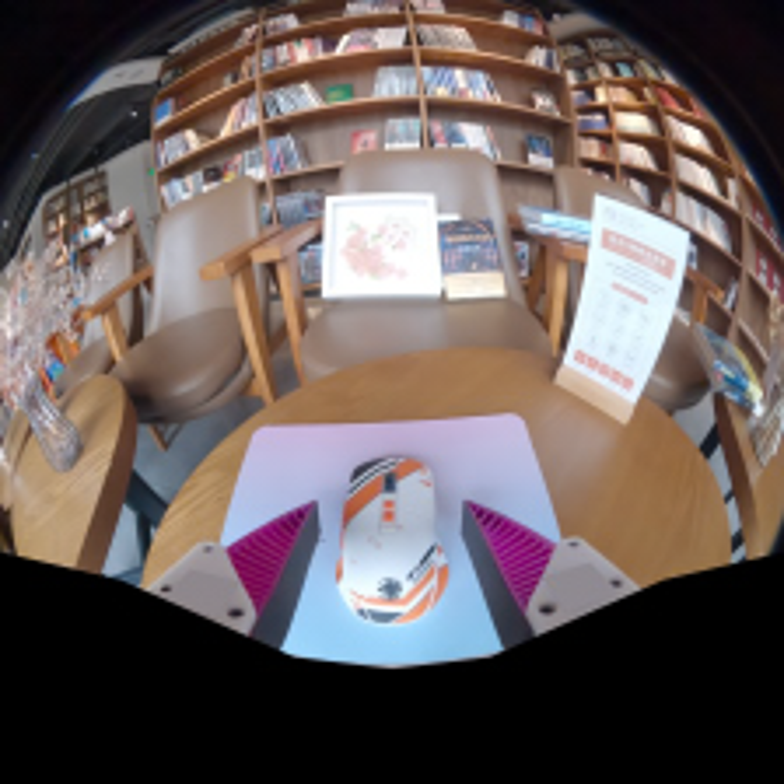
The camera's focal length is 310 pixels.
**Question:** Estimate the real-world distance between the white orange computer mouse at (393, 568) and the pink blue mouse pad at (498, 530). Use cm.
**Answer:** 7.0 centimetres

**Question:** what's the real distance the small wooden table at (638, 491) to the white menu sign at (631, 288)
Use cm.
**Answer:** 18.7 centimetres

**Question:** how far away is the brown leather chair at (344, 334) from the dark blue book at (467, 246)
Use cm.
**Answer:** 38.1 centimetres

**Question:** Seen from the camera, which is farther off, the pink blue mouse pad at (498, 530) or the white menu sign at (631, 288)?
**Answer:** the white menu sign

